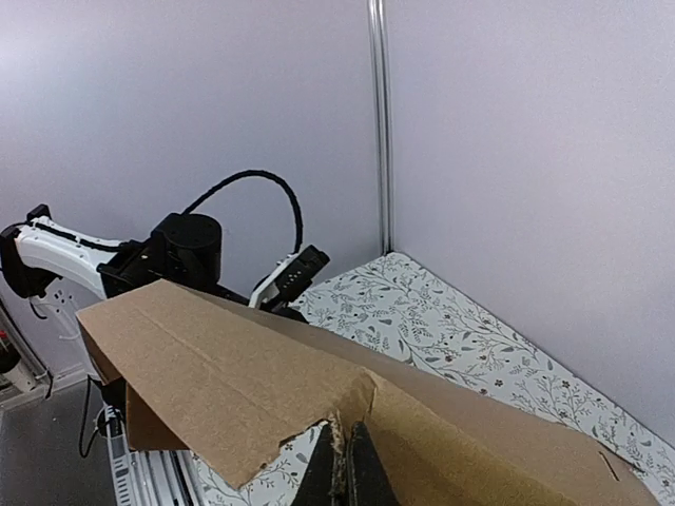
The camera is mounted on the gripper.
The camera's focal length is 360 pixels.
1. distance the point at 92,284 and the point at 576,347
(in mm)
814 millimetres
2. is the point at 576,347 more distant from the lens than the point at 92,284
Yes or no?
yes
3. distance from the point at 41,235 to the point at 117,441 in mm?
443 millimetres
